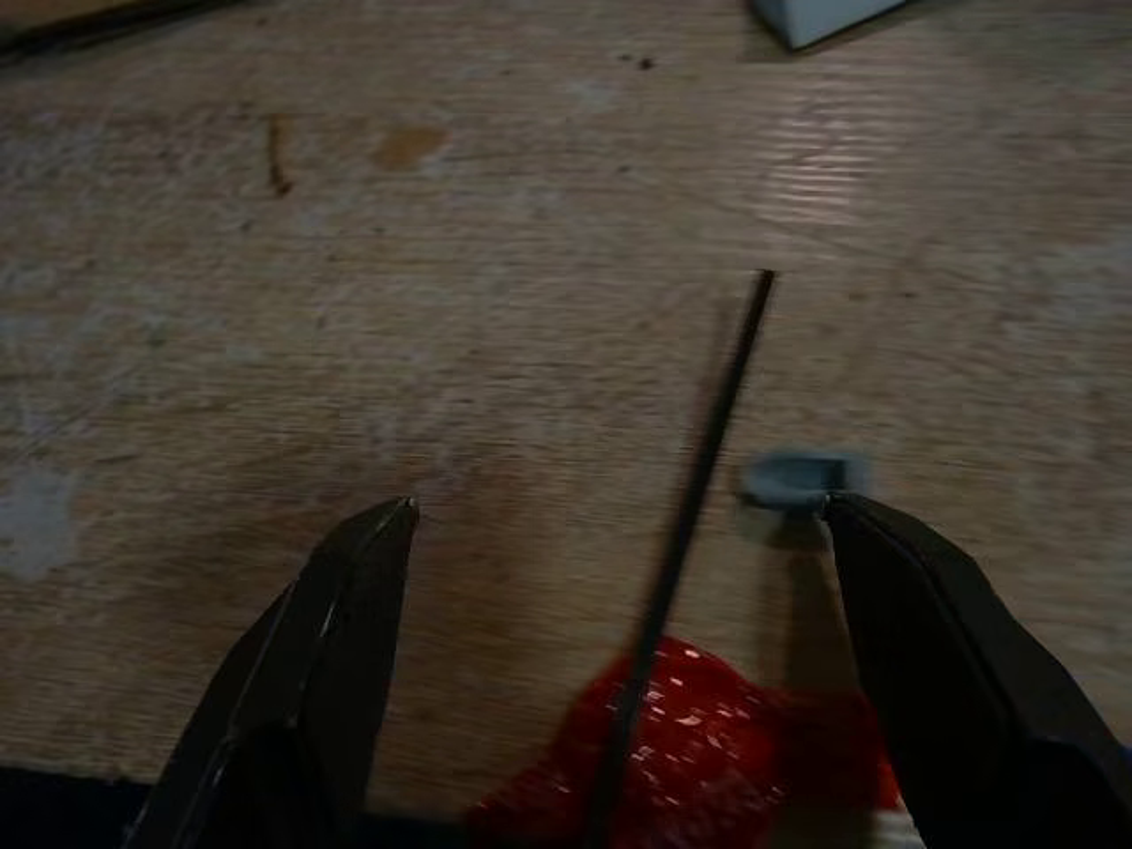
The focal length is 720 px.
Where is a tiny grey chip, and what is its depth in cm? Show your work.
Position in the image: (800, 480)
Opposite edges: (741, 481), (867, 481)
Size in pixels = 867 − 741 = 126 px
True size ≈ 1.9 cm
Distance from the camera = focal length × true size ÷ size in pixels = 720 × 1.9 ÷ 126 = 10.9 cm
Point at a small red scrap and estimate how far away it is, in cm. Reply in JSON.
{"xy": [708, 752], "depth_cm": 9.6}
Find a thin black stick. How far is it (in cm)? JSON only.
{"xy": [692, 506], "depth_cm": 11.7}
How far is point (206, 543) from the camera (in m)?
0.122
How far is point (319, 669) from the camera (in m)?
0.071
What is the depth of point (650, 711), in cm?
10.3
